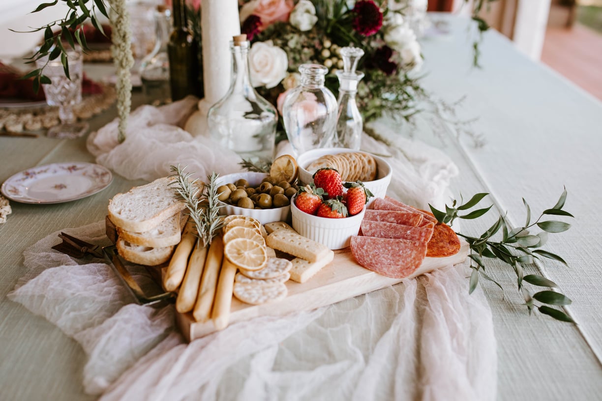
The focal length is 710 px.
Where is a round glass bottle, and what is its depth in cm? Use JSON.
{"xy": [243, 112], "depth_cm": 124.0}
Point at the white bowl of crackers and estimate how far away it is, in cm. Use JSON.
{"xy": [347, 167], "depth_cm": 106.7}
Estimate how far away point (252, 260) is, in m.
0.88
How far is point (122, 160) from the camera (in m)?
1.25
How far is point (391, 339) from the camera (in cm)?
84.7
